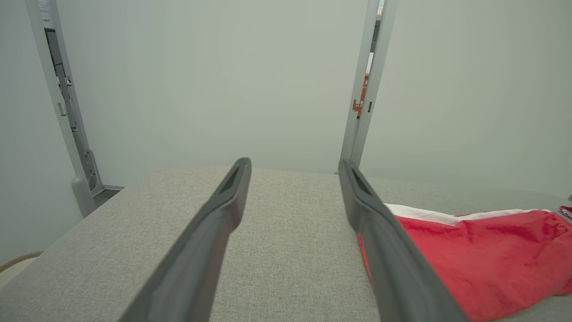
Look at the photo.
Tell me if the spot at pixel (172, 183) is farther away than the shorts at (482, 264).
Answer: Yes
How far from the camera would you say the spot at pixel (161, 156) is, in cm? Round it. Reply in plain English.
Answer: From where the picture was taken, the spot at pixel (161, 156) is about 84 centimeters away.
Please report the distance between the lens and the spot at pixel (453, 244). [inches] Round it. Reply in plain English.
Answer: Along the camera's viewing axis, the spot at pixel (453, 244) is 12 inches out.
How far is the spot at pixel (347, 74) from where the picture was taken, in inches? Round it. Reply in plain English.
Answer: The range from the camera to the spot at pixel (347, 74) is 27 inches.
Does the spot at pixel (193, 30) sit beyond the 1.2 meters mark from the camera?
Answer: No
